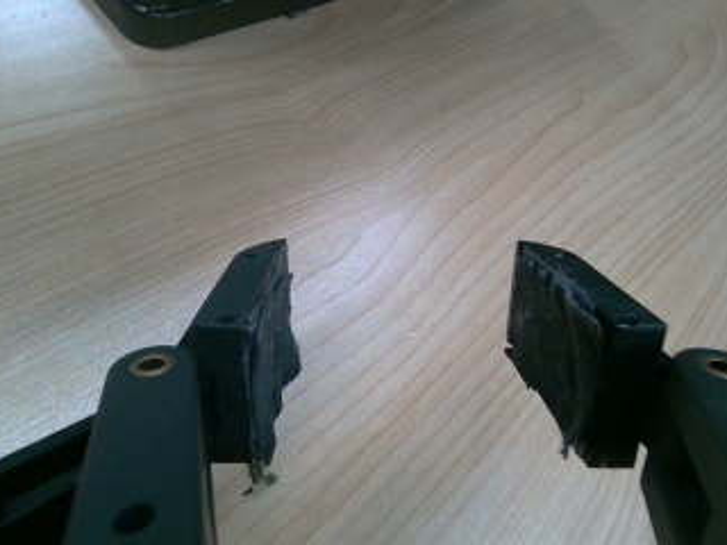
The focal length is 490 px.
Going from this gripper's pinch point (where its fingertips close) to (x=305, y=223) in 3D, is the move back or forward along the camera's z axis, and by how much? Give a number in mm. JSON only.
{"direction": "forward", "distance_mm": 46}

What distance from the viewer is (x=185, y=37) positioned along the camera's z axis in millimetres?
174

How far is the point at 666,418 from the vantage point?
72 mm

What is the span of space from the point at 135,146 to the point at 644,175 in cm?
22.2

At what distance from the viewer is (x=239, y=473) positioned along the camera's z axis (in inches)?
4.68

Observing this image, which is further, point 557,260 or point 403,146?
point 403,146

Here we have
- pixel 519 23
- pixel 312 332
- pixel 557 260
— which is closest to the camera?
pixel 557 260

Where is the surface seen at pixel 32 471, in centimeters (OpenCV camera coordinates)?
(-4.3, 2.6, 6.2)

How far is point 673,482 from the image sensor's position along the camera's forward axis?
6.9cm

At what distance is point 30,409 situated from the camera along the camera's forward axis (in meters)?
0.110

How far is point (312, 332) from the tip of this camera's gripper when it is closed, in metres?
0.039

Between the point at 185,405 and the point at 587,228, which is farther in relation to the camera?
the point at 587,228

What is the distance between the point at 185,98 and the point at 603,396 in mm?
153

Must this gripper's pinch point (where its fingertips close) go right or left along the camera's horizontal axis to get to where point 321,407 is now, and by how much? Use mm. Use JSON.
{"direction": "left", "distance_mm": 19}

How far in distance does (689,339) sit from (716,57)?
23.9 centimetres

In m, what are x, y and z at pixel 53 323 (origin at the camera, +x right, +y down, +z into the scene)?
(-0.077, 0.013, 0.119)

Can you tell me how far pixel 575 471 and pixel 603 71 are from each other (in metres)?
0.218

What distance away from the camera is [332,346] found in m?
0.142

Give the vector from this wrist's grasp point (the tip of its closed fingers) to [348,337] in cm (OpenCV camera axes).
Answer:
(-1.2, 1.3, 3.3)

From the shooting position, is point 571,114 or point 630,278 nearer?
point 630,278

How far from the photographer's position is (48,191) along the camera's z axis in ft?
0.440

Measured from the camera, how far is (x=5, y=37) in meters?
0.152

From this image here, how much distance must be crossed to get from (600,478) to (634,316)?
10.3 cm

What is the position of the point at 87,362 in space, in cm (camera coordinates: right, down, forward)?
(-6.8, 2.2, 11.8)

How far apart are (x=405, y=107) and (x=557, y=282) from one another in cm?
13.5

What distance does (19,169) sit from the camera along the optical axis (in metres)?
0.134

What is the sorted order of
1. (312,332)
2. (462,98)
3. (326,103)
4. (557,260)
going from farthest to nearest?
(462,98) > (326,103) > (312,332) > (557,260)
